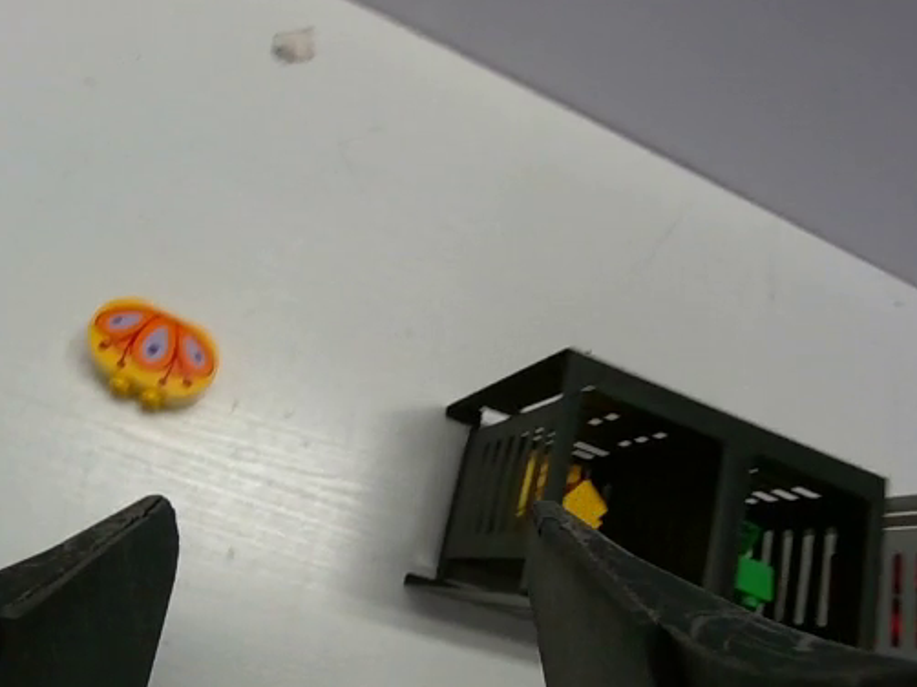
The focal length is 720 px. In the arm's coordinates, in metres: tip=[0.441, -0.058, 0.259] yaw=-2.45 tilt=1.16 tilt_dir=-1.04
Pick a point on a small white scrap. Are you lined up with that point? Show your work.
Small white scrap: pixel (291, 44)
Going straight down, the gripper lands at: (199, 573)
Error right in the picture ≈ 0.031 m
Error up in the picture ≈ 0.317 m
Picture right, in the arm's axes = (cos(yaw), sin(yaw)) = (cos(-2.45), sin(-2.45)) = (-0.770, -0.638)
Picture up, in the arm's axes = (-sin(yaw), cos(yaw)) = (0.638, -0.770)
Move = error right * picture right + error up * picture up = 0.031 * (-0.770, -0.638) + 0.317 * (0.638, -0.770) = (0.178, -0.264) m
New position = tip + move = (0.441, -0.058) + (0.178, -0.264) = (0.619, -0.322) m
Length of the move = sqrt(0.178^2 + (-0.264)^2) = 0.318 m
Lined up (within 0.02 m)? 0.318 >= 0.02, so no
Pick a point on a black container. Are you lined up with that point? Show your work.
Black container: pixel (682, 472)
Going straight down, the gripper lands at: (199, 573)
Error right in the picture ≈ 0.210 m
Error up in the picture ≈ 0.047 m
Picture right, in the arm's axes = (cos(yaw), sin(yaw)) = (cos(-2.45), sin(-2.45)) = (-0.770, -0.638)
Picture up, in the arm's axes = (-sin(yaw), cos(yaw)) = (0.638, -0.770)
Move = error right * picture right + error up * picture up = 0.210 * (-0.770, -0.638) + 0.047 * (0.638, -0.770) = (-0.132, -0.170) m
New position = tip + move = (0.441, -0.058) + (-0.132, -0.170) = (0.309, -0.228) m
Length of the move = sqrt((-0.132)^2 + (-0.170)^2) = 0.215 m
Lined up (within 0.02 m)? 0.215 >= 0.02, so no
